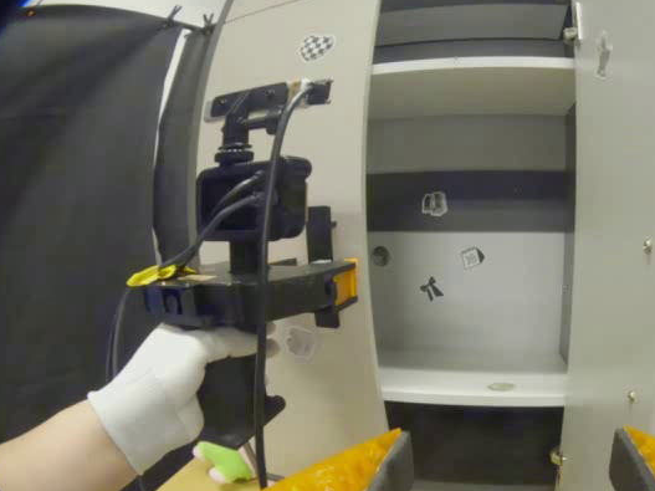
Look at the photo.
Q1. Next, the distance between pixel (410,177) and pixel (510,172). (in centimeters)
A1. 17.7 centimeters

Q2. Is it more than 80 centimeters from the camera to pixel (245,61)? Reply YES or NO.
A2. NO

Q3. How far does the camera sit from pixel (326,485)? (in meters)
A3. 0.105 meters

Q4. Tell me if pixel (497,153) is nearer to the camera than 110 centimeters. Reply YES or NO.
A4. YES

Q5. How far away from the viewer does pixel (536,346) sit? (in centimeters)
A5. 62.5 centimeters

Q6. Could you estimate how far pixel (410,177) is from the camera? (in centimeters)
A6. 69.9 centimeters

